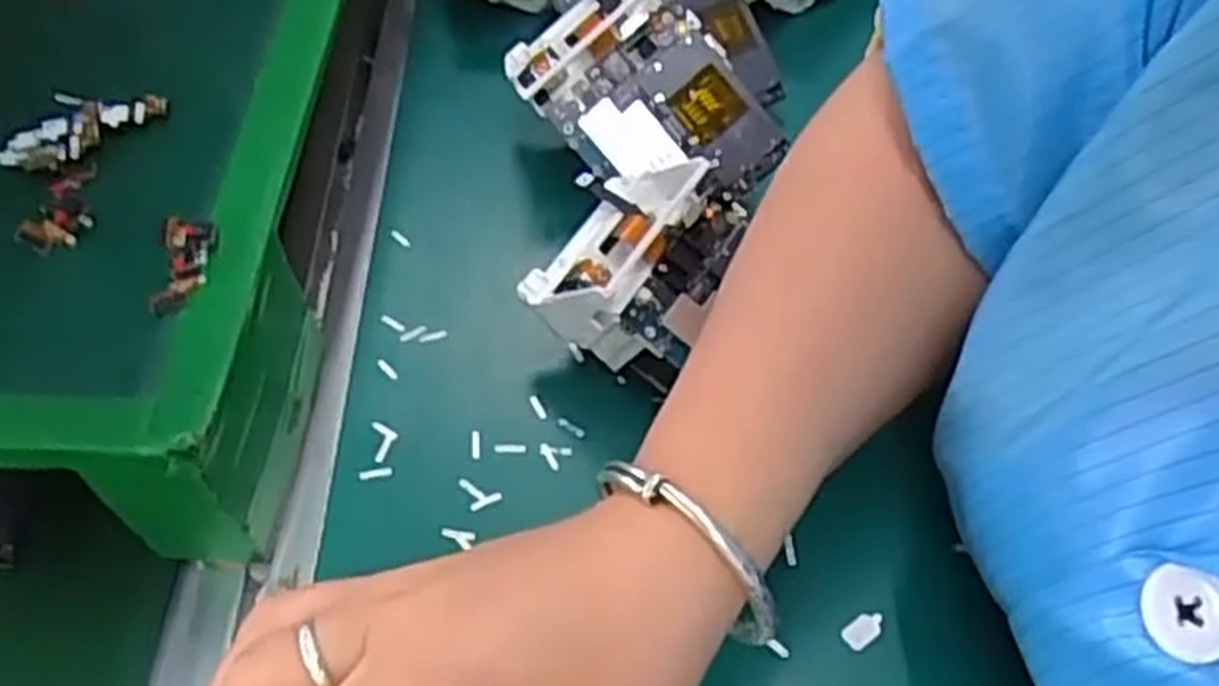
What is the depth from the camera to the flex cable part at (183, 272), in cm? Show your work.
Opposite edges: (178, 216), (160, 316)
Real size across the line of sight ≈ 3.2 cm
Size in pixels = √((178 − 160)² + (316 − 216)²) = 102 px
Focal length ≈ 1050 px
Distance from the camera = focal length × real size / size in pixels = 1050 × 3.2 / 102 = 32.9 cm
